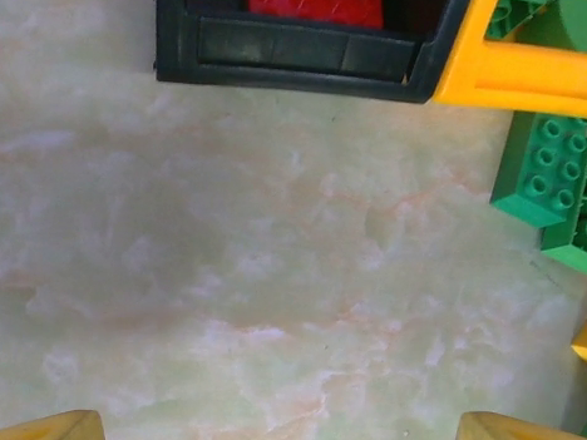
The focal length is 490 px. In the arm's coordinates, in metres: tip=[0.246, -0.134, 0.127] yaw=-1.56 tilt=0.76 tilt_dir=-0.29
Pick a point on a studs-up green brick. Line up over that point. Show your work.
Studs-up green brick: pixel (542, 169)
Spot straight below the gripper: (203, 378)
Error right in the picture ≈ 0.160 m
Error up in the picture ≈ 0.102 m
Picture right, in the arm's axes = (cos(yaw), sin(yaw)) = (cos(-1.56), sin(-1.56)) = (0.011, -1.000)
Picture up, in the arm's axes = (-sin(yaw), cos(yaw)) = (1.000, 0.011)
Move = error right × picture right + error up × picture up = 0.160 × (0.011, -1.000) + 0.102 × (1.000, 0.011) = (0.104, -0.159) m
Target = tip + move = (0.246, -0.134) + (0.104, -0.159) = (0.350, -0.293) m
Distance to move = √(0.104² + (-0.159)²) = 0.190 m
Lined up already (within 0.02 m)? 0.190 ≥ 0.02, so no
